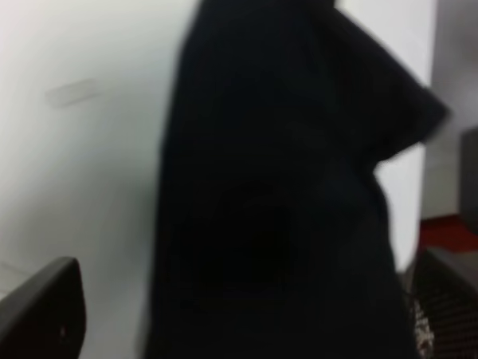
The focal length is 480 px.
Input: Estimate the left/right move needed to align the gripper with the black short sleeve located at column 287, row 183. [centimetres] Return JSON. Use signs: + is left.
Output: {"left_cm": -3.1}
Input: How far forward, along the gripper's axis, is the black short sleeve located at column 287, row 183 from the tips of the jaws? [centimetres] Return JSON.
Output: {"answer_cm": 14.7}
